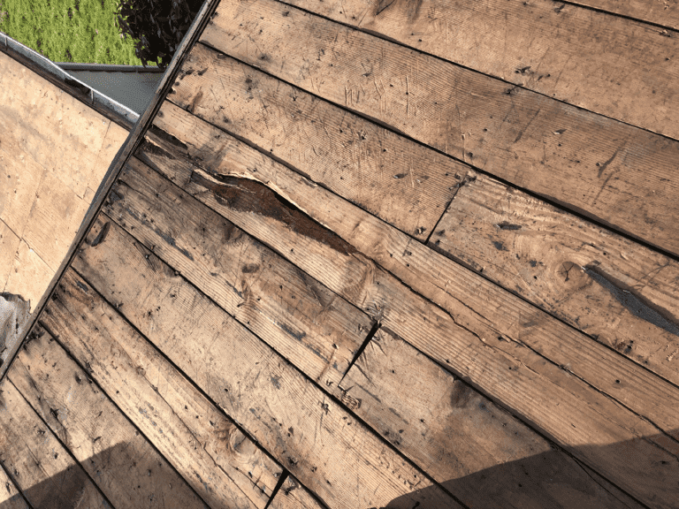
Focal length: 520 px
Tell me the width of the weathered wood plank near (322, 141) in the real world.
17.5 centimetres.
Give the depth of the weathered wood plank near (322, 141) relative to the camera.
126.4 centimetres.
